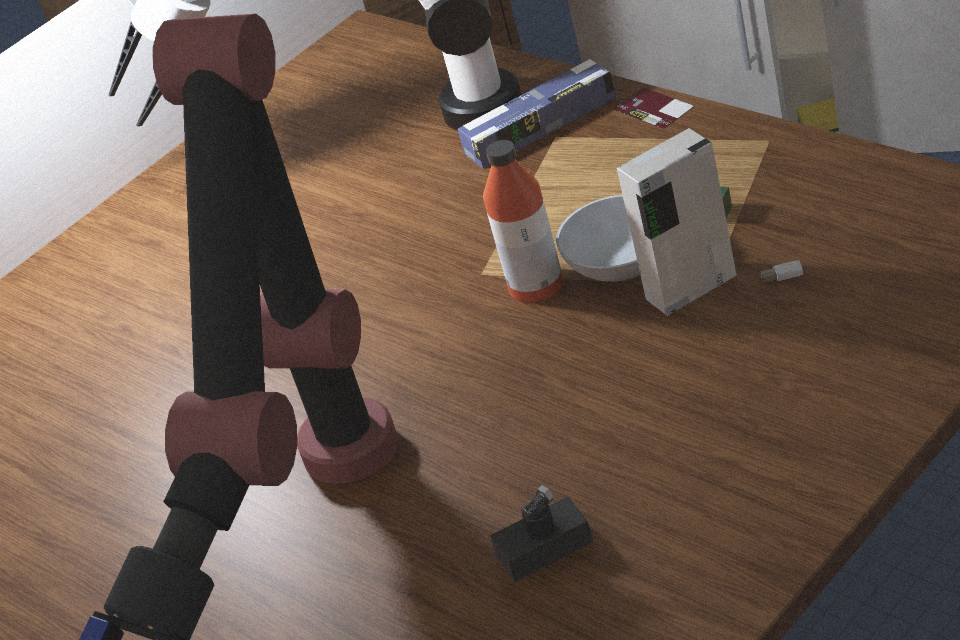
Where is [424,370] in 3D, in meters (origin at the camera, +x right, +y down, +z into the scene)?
(-0.059, 0.054, 2.100)

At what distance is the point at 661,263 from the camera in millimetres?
2038

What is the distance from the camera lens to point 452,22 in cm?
234.8

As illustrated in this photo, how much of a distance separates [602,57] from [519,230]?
1.438m

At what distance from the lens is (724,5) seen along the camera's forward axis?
125.29 inches

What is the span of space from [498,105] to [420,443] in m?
0.572

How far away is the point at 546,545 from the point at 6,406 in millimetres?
728

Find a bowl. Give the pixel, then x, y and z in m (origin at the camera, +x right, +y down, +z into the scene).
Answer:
[599, 241], at (0.134, -0.088, 2.193)

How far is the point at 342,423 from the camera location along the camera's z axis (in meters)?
1.962

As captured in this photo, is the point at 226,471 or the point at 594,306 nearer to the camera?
the point at 226,471

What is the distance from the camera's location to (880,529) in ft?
9.188

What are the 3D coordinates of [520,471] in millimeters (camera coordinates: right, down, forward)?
(40, 150, 1943)

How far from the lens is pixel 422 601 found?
183.5 cm

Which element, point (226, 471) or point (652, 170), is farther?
point (652, 170)

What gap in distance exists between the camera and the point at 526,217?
6.827 feet

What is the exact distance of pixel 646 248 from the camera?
80.16 inches

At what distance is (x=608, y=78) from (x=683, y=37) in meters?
0.922

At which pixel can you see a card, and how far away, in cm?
(653, 108), 239.1 cm
